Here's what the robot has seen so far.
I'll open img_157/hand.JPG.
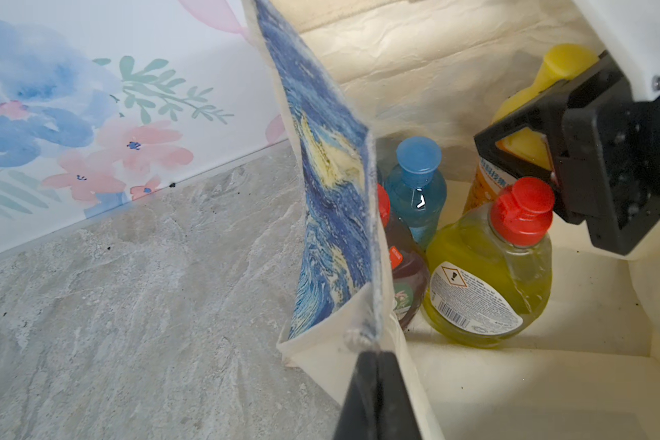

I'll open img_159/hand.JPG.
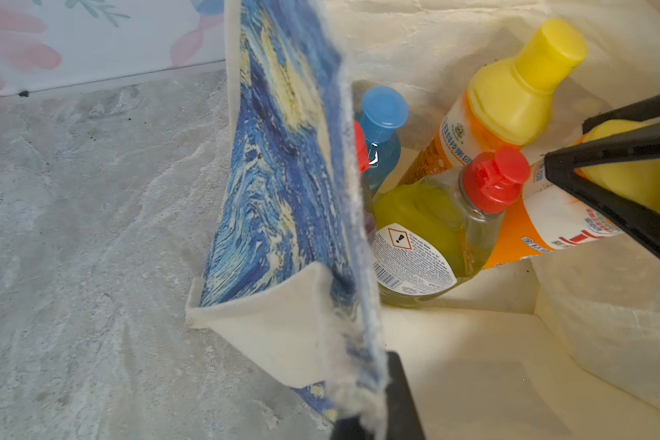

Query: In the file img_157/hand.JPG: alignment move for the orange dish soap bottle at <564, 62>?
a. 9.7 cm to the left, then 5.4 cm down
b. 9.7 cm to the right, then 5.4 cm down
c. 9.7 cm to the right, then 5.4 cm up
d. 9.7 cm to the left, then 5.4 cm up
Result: c
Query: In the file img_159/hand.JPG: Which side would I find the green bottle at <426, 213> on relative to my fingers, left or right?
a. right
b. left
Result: a
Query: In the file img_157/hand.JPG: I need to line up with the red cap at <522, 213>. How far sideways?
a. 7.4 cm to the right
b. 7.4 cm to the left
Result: a
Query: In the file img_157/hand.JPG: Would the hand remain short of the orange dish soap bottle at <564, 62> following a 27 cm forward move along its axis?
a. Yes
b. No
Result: b
